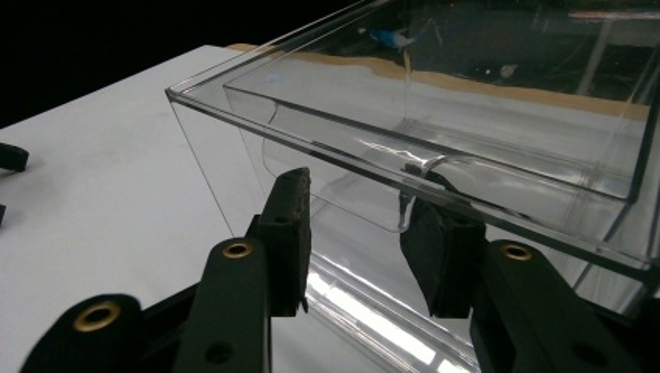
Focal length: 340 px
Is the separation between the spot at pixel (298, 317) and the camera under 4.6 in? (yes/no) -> No.
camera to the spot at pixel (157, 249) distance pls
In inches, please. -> 9.0 in.
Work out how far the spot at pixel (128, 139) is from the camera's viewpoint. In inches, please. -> 14.1 in.
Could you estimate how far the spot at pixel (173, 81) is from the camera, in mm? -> 470 mm.
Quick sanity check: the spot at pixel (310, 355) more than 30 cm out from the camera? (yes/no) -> No.
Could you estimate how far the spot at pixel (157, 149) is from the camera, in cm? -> 33.1 cm.
